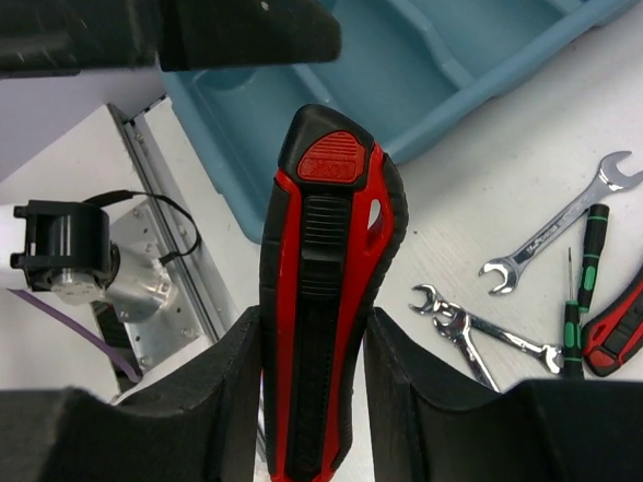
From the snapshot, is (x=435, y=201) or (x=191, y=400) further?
(x=435, y=201)

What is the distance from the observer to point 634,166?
0.396 meters

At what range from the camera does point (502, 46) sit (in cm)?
46.1

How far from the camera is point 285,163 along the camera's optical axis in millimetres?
113

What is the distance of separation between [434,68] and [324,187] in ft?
1.248

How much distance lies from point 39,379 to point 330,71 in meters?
0.517

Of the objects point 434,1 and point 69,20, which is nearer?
point 69,20

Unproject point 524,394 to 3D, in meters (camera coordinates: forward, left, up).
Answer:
(0.037, -0.018, -0.013)

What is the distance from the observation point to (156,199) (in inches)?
21.58

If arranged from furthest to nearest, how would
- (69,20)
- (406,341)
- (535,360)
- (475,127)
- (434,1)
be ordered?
(434,1), (475,127), (535,360), (406,341), (69,20)

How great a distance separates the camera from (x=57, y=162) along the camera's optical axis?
622 millimetres

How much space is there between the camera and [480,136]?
1.480 feet

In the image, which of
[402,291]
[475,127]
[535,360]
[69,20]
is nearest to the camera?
[69,20]

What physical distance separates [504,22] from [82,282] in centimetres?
49.7

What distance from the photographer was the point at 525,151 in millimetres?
432

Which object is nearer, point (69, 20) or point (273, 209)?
point (69, 20)

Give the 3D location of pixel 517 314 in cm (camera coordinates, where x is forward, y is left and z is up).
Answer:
(38.7, -17.7, -6.6)

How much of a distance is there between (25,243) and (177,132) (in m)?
0.275

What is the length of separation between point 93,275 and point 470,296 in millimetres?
349

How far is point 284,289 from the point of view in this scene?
0.408ft

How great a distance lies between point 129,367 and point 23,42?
48.0 cm

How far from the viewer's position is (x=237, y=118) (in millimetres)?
541

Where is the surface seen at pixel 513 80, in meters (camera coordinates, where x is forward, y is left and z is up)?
(0.366, -0.163, 0.136)
